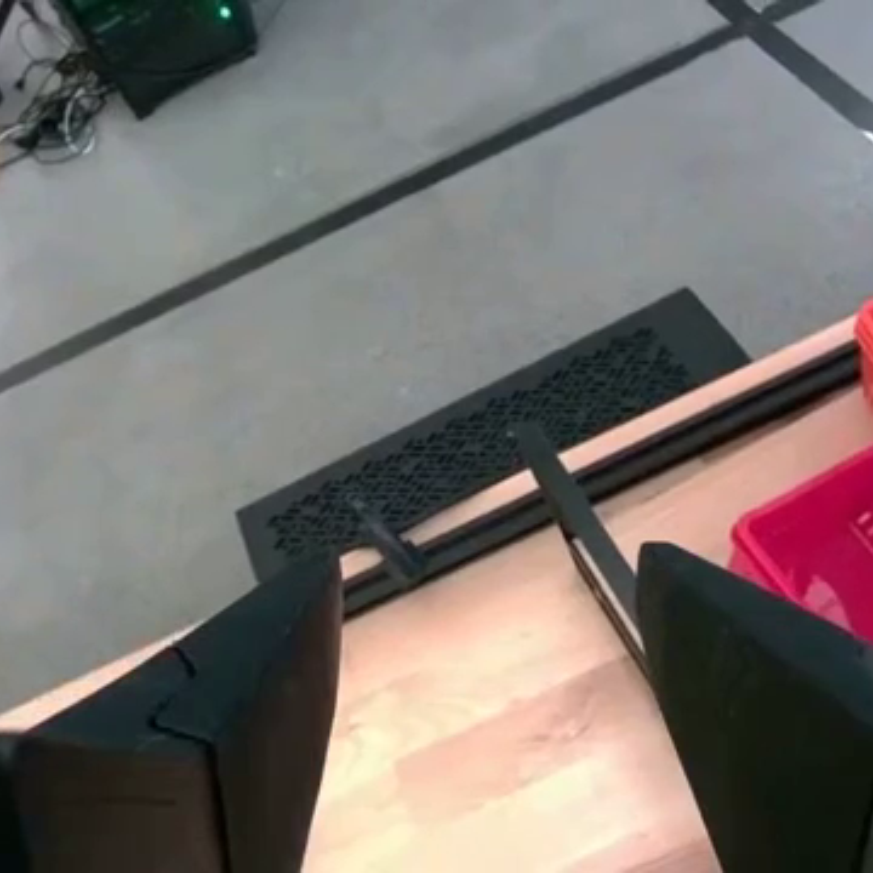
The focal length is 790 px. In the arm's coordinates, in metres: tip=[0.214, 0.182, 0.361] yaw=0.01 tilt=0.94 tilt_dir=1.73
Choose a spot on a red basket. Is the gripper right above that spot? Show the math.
Red basket: at (852, 544)
Spot straight below the gripper: (580, 857)
Error right in the picture: about 0.154 m
Error up in the picture: about 0.130 m
Picture right, in the arm's axes = (cos(yaw), sin(yaw)) = (cos(0.01), sin(0.01)) = (1.000, 0.010)
Picture up, in the arm's axes = (-sin(yaw), cos(yaw)) = (-0.010, 1.000)
Move = error right * picture right + error up * picture up = 0.154 * (1.000, 0.010) + 0.130 * (-0.010, 1.000) = (0.153, 0.132) m
Goal = tip + move = (0.214, 0.182) + (0.153, 0.132) = (0.367, 0.314) m
Length of the move = sqrt(0.153^2 + 0.132^2) = 0.202 m
Lined up (within 0.02 m)? 0.202 >= 0.02, so no
